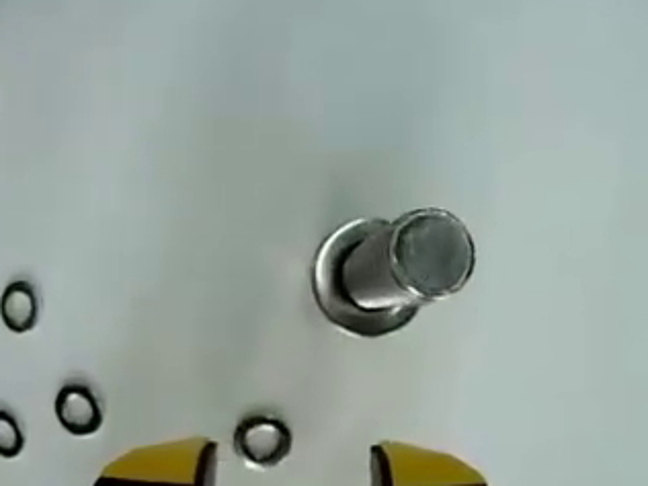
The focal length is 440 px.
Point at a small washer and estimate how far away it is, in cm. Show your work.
Position in the image: (263, 439)
Edge pixels: (234, 441), (290, 441)
Apparent size = 290 - 234 = 56 px
Real size ≈ 1.8 cm
Distance from the camera = focal length * real size / apparent size = 440 * 1.8 / 56 = 14.1 cm
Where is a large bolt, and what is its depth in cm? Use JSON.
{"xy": [394, 263], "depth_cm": 7.9}
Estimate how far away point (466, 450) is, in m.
0.136
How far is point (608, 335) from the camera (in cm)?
14.3
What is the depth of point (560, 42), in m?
0.161
